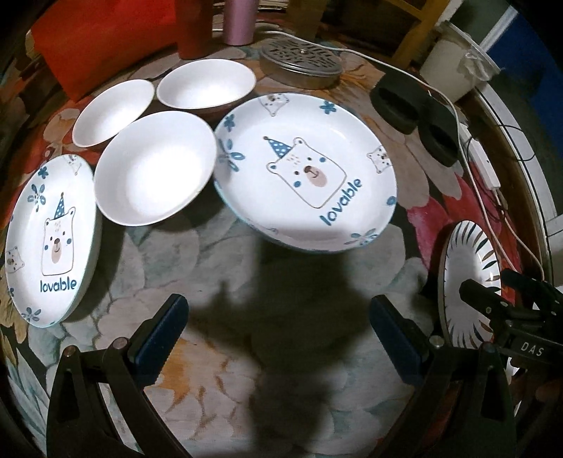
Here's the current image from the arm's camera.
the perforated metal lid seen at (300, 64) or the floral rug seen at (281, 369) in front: The floral rug.
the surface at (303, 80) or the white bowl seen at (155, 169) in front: The white bowl seen at (155, 169).
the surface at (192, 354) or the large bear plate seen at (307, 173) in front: The surface at (192, 354).
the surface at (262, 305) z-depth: 17.7 cm.
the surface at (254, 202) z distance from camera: 19.1 cm.
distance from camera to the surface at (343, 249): 16.5 cm.
